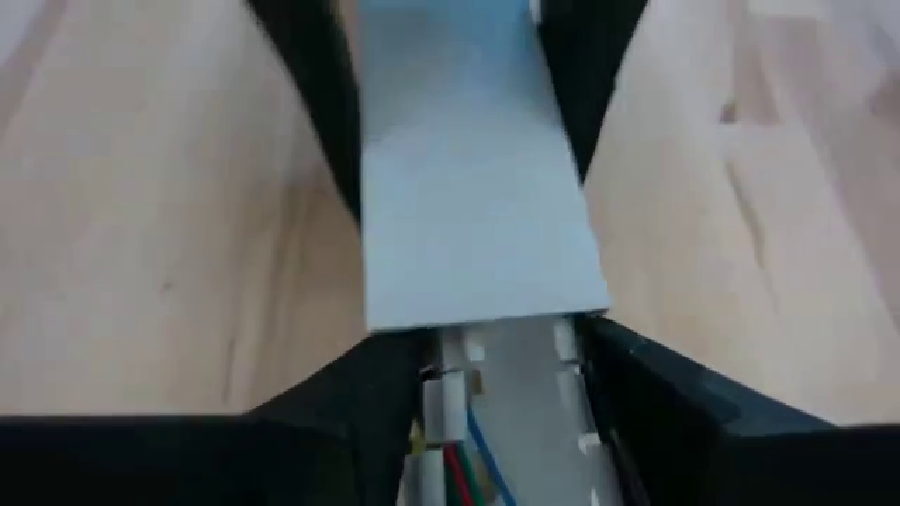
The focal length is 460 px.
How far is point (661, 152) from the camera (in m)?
0.158
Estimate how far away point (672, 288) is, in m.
0.137
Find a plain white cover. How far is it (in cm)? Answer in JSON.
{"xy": [480, 243], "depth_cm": 8.3}
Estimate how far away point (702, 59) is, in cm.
18.0
